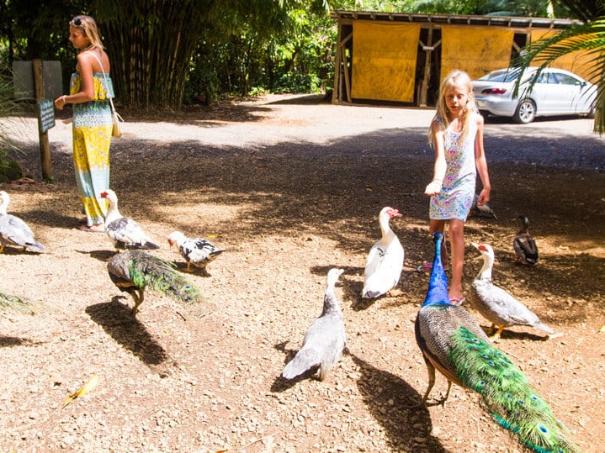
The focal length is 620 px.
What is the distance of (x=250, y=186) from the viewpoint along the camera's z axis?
9.54 meters

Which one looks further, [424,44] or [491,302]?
[424,44]

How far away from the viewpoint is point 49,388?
3.95m

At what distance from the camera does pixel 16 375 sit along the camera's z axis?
4.08 m

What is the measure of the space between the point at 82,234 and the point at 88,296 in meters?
1.81

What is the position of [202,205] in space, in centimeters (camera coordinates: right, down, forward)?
(-135, -28, 838)

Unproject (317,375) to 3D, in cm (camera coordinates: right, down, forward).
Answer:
(10, 100, 415)

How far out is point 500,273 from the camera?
19.9ft

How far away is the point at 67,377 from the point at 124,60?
14.2 m

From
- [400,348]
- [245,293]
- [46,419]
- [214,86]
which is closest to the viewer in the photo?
[46,419]

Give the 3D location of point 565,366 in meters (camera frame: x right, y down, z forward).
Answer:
(1.84, 0.98, 4.32)

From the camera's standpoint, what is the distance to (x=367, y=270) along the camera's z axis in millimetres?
5377

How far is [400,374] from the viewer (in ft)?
13.9

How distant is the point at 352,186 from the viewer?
9.65 m

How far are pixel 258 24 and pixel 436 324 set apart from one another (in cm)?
1441

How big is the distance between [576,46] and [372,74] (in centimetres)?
1669

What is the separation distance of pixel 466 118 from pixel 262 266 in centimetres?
245

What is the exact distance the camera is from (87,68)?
6.34m

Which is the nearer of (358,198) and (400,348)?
(400,348)

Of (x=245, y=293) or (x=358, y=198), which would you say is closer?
(x=245, y=293)

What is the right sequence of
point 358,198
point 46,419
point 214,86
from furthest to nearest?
point 214,86 > point 358,198 > point 46,419

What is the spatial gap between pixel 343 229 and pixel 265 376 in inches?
138

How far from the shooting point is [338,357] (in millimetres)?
4198
